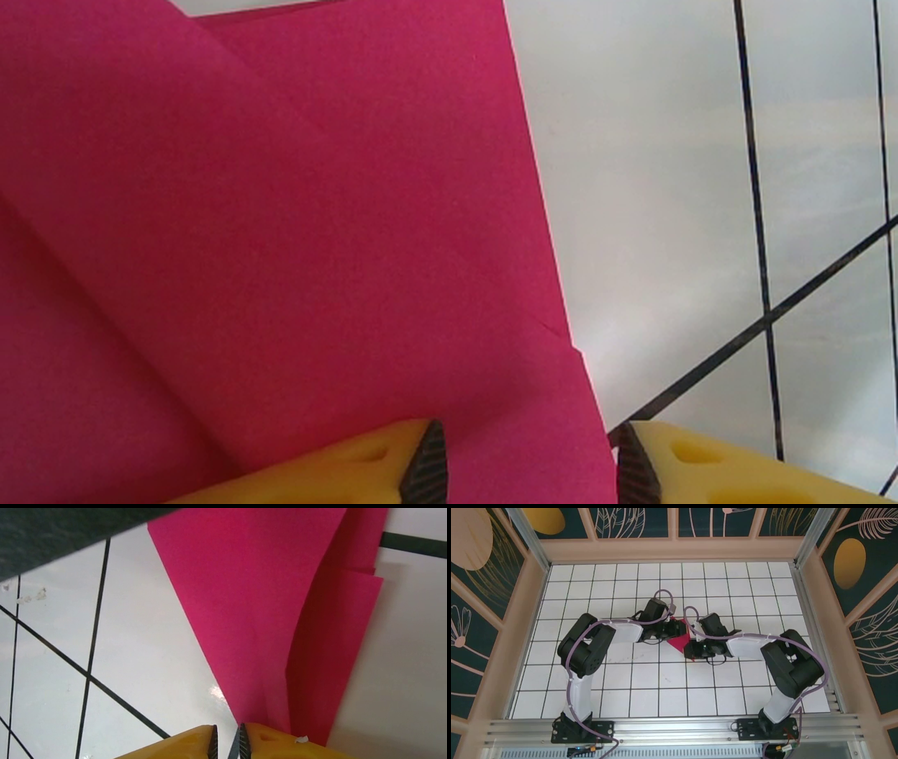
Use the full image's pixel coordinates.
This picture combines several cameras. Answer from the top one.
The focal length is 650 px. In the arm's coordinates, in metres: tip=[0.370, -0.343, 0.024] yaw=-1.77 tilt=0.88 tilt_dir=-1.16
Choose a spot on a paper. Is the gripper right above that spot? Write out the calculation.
Paper: at (296, 228)
Going straight down, the gripper lands at: (490, 436)
Gap right in the image ≈ -0.031 m
Gap up in the image ≈ 0.032 m
Image right, in the arm's axes = (cos(yaw), sin(yaw)) = (cos(-1.77), sin(-1.77)) = (-0.198, -0.980)
Image up, in the arm's axes = (-sin(yaw), cos(yaw)) = (0.980, -0.198)
Move = gap right * image right + gap up * image up = -0.031 * (-0.198, -0.980) + 0.032 * (0.980, -0.198) = (0.037, 0.024) m
Target = tip + move = (0.370, -0.343) + (0.037, 0.024) = (0.407, -0.319) m
Distance to move = sqrt(0.037^2 + 0.024^2) = 0.044 m
Lined up (within 0.02 m)? 0.044 >= 0.02, so no
